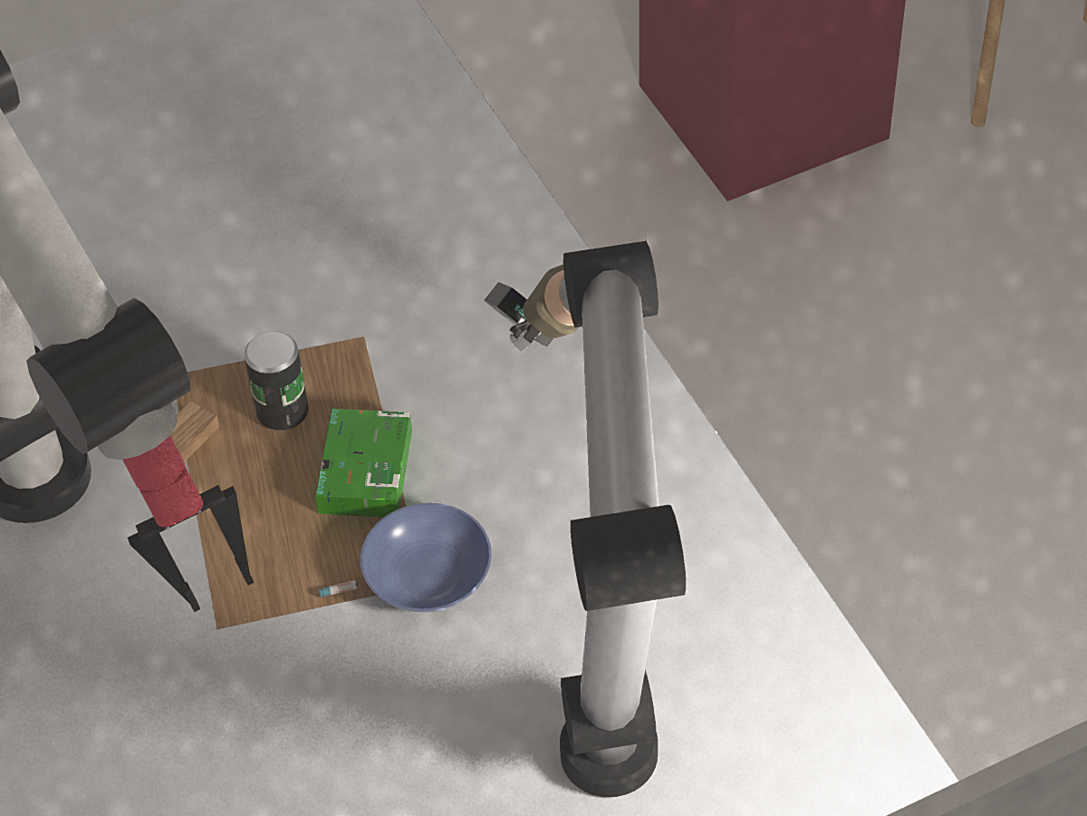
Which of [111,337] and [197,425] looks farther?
[197,425]

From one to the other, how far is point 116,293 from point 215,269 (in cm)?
13.3

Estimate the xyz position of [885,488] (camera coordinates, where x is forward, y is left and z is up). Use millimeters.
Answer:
(3835, -573, -134)

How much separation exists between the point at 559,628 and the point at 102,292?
2.504 feet

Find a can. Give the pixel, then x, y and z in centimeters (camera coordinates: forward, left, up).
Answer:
(276, 381), at (279.4, 32.6, 3.3)

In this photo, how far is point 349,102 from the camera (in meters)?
3.24

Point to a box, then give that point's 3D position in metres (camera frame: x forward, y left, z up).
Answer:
(363, 462), at (2.791, 0.219, -0.067)

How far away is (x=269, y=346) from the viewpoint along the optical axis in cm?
280.1

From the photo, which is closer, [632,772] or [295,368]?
[632,772]

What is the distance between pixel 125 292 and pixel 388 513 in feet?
1.72

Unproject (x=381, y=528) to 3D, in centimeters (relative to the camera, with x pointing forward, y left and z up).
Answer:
(273.4, 19.3, -14.3)

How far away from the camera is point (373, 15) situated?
3355 mm

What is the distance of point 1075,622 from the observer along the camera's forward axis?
3656mm

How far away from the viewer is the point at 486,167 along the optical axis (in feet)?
10.35

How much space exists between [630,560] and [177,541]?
91.5 centimetres

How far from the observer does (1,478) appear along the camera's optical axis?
110.13 inches

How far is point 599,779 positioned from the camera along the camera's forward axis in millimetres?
2510

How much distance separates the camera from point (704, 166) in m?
4.30

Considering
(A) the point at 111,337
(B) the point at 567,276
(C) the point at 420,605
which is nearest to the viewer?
(A) the point at 111,337
